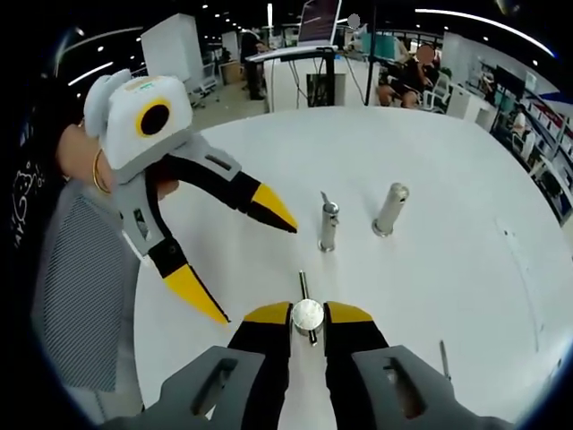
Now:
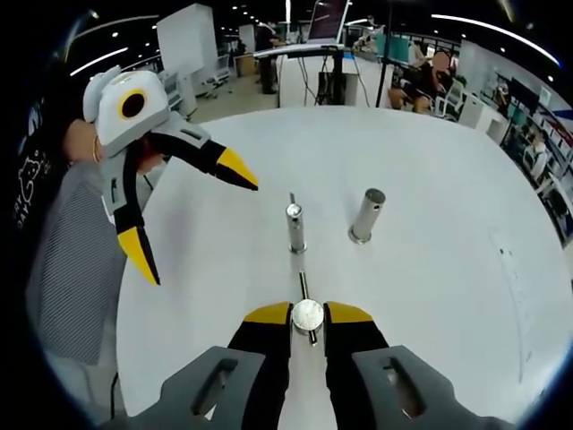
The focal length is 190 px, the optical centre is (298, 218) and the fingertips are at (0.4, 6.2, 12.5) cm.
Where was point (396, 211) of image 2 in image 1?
[411, 204]
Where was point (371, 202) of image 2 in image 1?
[396, 195]
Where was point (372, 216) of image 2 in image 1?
[397, 209]
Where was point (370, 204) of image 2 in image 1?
[395, 198]
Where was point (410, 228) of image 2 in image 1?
[426, 219]
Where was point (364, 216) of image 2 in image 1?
[389, 209]
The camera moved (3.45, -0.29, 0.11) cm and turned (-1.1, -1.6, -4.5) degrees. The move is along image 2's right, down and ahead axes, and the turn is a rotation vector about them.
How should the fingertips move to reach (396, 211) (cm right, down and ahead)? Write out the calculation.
Match in image 1: (411, 204)
Lens distortion: too large to triangulate
Estimated depth ≈ 22.4 cm
Right of the camera ≈ 12.7 cm
Down from the camera ≈ -0.9 cm
Offset = (right, down, depth) − fingertips = (12.7, -0.9, 22.4) − (0.4, 6.2, 12.5) = (12.3, -7.1, 9.9) cm
If I closed now, would that point be between the fingertips? no
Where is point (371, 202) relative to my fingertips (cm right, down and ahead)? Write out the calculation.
Match in image 1: (396, 195)
Lens distortion: too large to triangulate
Estimated depth ≈ 15.4 cm
Right of the camera ≈ 6.2 cm
Down from the camera ≈ -1.4 cm
Offset = (right, down, depth) − fingertips = (6.2, -1.4, 15.4) − (0.4, 6.2, 12.5) = (5.8, -7.6, 2.9) cm
If I closed now, would that point be between the fingertips? no
